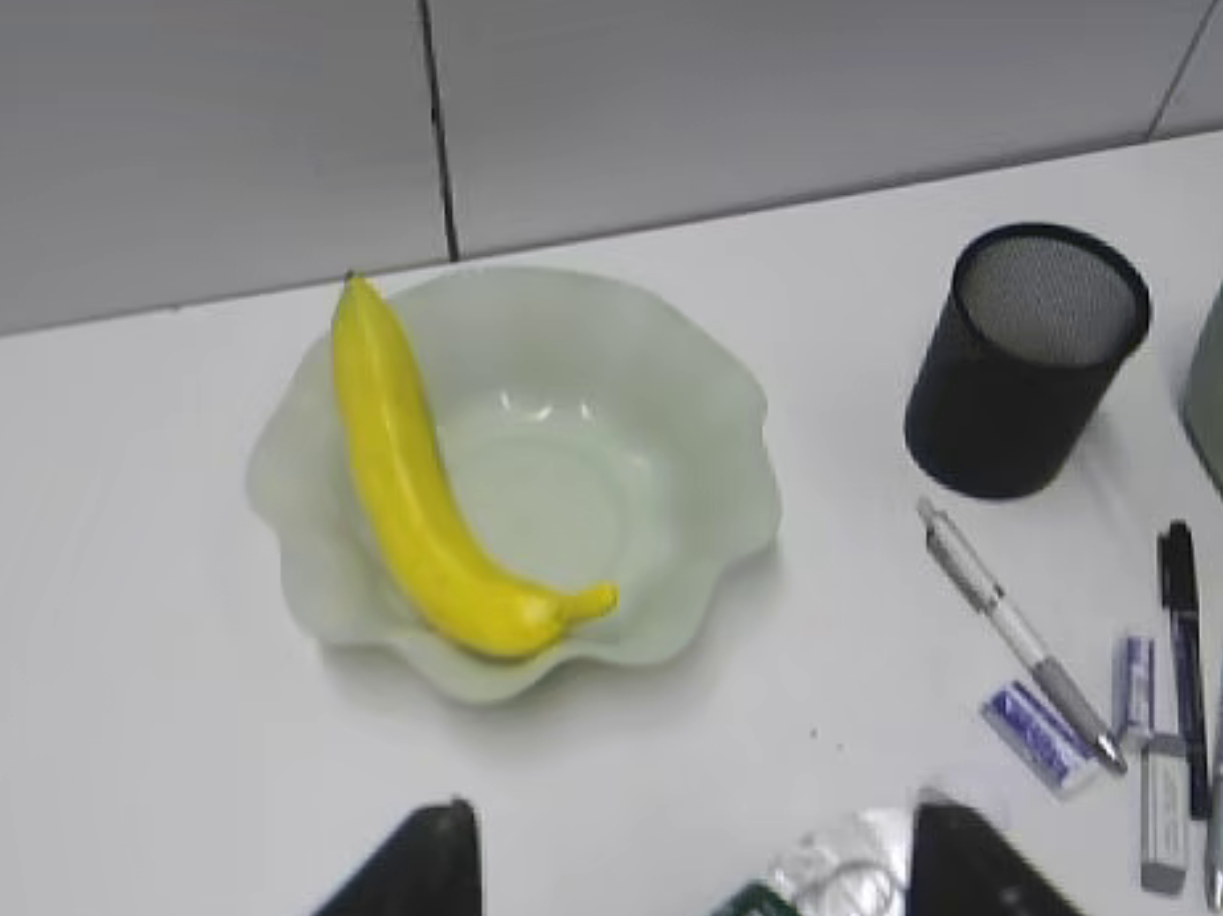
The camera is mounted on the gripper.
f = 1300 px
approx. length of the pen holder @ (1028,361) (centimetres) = 12.2
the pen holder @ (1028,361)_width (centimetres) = 7.3
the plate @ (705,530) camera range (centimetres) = 55.3
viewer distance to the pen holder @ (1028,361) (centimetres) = 51.9
